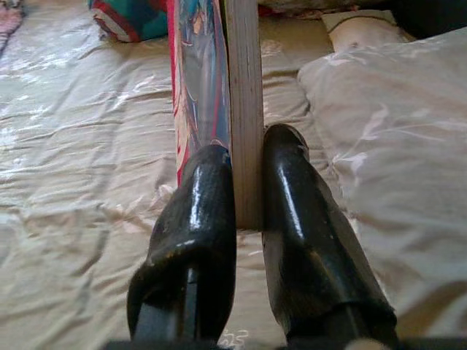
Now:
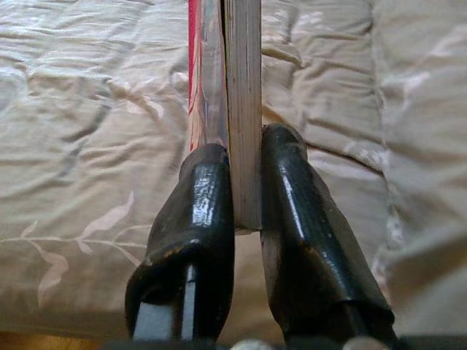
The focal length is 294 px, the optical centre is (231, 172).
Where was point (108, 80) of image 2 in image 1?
[100, 205]
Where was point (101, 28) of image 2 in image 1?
[81, 155]
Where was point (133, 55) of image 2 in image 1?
[117, 175]
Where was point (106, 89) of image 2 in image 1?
[100, 214]
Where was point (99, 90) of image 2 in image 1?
[95, 217]
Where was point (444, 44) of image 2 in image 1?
[369, 129]
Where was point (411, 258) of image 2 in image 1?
[399, 316]
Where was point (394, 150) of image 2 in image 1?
[359, 219]
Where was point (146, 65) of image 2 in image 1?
[132, 184]
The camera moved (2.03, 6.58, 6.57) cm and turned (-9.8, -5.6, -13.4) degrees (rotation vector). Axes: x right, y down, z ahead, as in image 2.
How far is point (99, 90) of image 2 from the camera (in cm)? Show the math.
Match in image 1: (95, 217)
Lens distortion: small
Corrected for the turn = (95, 217) rotated by (9.8, 5.6, 13.4) degrees = (128, 138)
Shift in y = 138 - 90 = 48 px
Pixels from centre = 138 - 172 = -34 px
Depth = (focal length · move down - pixels from centre · move ahead) / shift = (294 · 6.58 - (-34) · 6.57) / 48 = (1934.52 - (-223.38)) / 48 = 2157.9 / 48 = 45.0 cm
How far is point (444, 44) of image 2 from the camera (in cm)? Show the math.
Match in image 1: (369, 129)
Lens distortion: small
Corrected for the turn = (369, 129) rotated by (9.8, 5.6, 13.4) degrees = (424, 113)
Shift in y = 113 - 44 = 69 px
Pixels from centre = 113 - 172 = -59 px
Depth = (focal length · move down - pixels from centre · move ahead) / shift = (294 · 6.58 - (-59) · 6.57) / 69 = (1934.52 - (-387.63)) / 69 = 2322.15 / 69 = 33.7 cm
